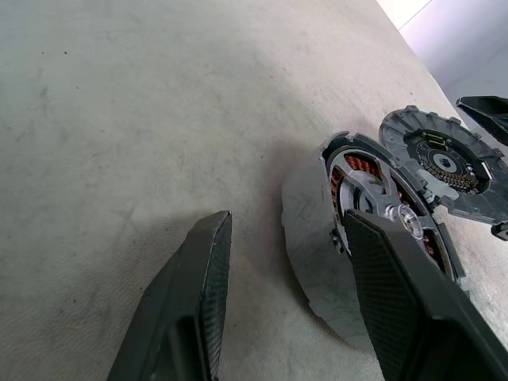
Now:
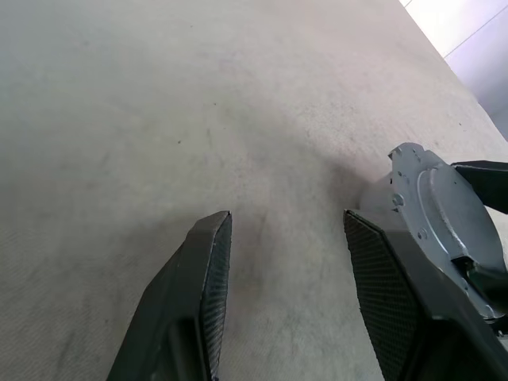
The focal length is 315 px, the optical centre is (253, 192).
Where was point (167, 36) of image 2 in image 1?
out of view
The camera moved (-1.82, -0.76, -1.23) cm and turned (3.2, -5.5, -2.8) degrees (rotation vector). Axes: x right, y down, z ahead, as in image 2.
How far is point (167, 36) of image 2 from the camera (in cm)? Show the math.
In image 1: out of view, so can't triangulate
Depth ~ 15.9 cm
